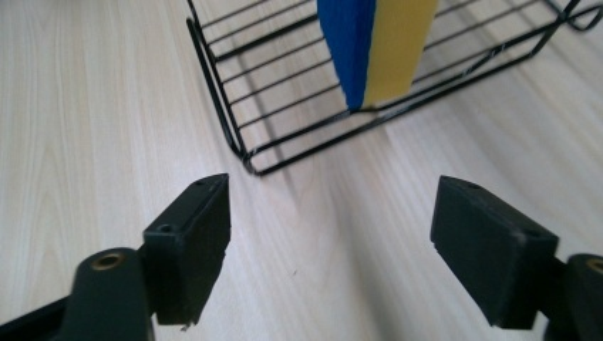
> How distant is the spot at (x=26, y=301) from the spot at (x=260, y=276) in cm?
15.6 cm.
> How far is the spot at (x=26, y=301) from me, looking through this camera in cm?
19.8 cm.
> depth of the spot at (x=295, y=290)
Give it in cm.
17.3 cm.
> Camera-to-spot at (x=377, y=327) range in cm?
16.0 cm.
> Depth reading at the spot at (x=427, y=225) in cm?
17.4 cm.
> Checking: how far is the spot at (x=171, y=107) from my camera right now in cm?
23.6 cm.
